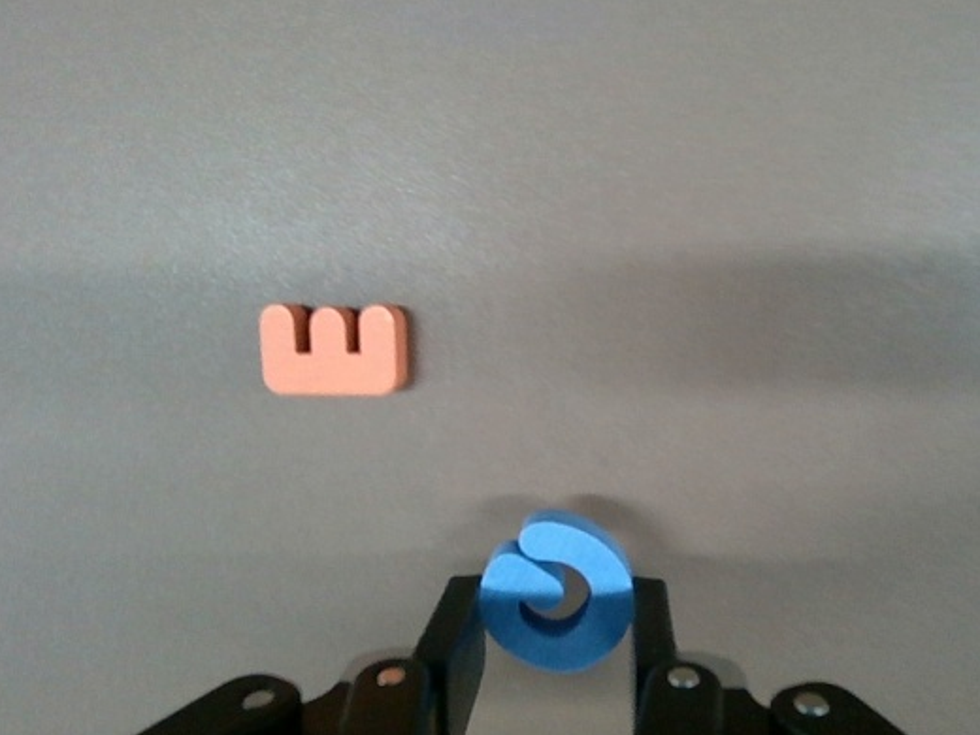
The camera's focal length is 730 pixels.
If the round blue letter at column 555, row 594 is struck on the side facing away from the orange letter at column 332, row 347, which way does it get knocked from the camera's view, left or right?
Left.
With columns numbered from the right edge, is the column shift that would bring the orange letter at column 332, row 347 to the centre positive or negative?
Negative.
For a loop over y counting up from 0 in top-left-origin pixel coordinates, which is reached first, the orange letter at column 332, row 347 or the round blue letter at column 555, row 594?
The orange letter.
